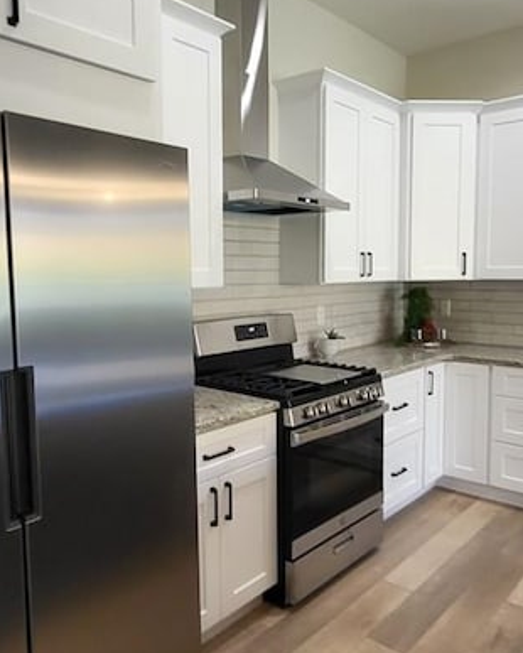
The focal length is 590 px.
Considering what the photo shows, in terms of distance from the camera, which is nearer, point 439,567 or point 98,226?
point 98,226

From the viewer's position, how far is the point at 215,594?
89.5 inches

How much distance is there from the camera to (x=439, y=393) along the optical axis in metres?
3.78

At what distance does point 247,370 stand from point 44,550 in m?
1.84

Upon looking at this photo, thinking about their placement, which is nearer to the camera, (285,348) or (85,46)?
(85,46)

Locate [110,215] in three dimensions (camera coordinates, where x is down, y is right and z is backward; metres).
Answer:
(-0.27, -0.37, -1.48)

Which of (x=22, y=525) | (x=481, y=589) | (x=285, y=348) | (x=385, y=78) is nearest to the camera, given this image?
(x=22, y=525)

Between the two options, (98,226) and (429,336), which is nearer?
(98,226)

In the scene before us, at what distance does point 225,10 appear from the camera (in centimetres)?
295

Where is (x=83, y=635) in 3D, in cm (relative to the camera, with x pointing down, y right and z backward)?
(76, -44, -146)

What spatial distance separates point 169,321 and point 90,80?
2.18ft

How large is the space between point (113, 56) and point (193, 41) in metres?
0.97

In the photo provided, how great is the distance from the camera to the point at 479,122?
3.90 meters

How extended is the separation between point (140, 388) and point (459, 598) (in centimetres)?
201

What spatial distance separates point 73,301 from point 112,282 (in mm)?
119

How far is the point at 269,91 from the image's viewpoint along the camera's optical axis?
3.21 metres

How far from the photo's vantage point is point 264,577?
252 centimetres

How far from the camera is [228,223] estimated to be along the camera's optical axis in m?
3.23

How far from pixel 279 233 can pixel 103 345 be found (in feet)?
7.07

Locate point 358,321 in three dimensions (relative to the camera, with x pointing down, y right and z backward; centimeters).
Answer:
(-3, 68, -415)

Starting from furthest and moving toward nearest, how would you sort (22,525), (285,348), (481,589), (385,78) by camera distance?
(385,78)
(285,348)
(481,589)
(22,525)

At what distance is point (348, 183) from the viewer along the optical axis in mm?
3472

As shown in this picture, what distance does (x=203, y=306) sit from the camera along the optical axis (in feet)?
9.98
